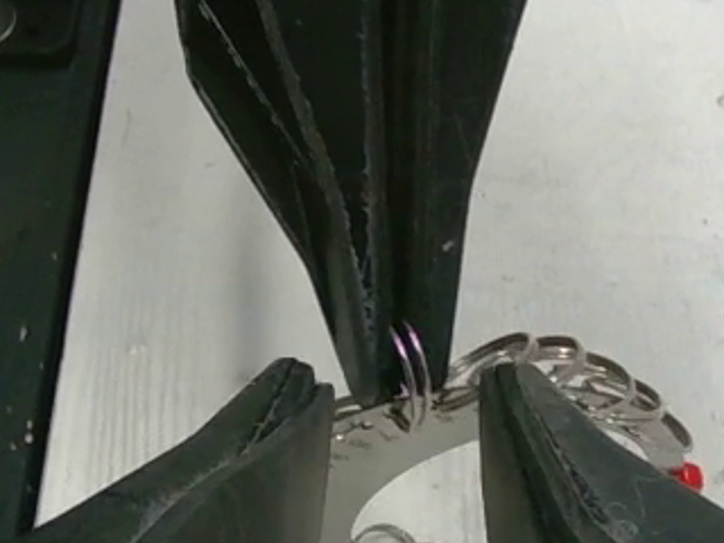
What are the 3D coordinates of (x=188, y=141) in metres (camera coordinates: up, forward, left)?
(0.048, 0.368, 0.063)

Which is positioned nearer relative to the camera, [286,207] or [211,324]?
[286,207]

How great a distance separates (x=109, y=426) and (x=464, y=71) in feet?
0.668

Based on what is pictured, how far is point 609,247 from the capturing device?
34.2cm

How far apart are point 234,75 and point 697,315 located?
20.8 cm

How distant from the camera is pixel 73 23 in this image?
38.9 centimetres

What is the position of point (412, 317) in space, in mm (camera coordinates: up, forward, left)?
(-8, 165, -9)

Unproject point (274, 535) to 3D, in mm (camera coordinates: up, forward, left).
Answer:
(-29, 108, 9)

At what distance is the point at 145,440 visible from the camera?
0.309 metres

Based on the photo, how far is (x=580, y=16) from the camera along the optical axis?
0.399m

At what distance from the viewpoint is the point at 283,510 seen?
0.368ft

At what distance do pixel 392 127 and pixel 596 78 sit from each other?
0.250 m

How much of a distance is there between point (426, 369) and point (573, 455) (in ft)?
0.224

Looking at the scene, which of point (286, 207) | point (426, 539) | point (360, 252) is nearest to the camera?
point (360, 252)

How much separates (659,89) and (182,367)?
0.210 meters

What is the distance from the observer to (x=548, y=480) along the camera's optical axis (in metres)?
0.094

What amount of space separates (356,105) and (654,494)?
78mm

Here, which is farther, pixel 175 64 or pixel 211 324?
pixel 175 64

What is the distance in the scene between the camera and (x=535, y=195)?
353 mm

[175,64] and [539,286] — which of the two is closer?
[539,286]

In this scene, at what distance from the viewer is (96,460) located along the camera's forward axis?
12.04 inches

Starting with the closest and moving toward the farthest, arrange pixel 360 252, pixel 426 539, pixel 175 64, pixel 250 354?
pixel 360 252
pixel 426 539
pixel 250 354
pixel 175 64

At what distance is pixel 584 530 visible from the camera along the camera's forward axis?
8.1 cm
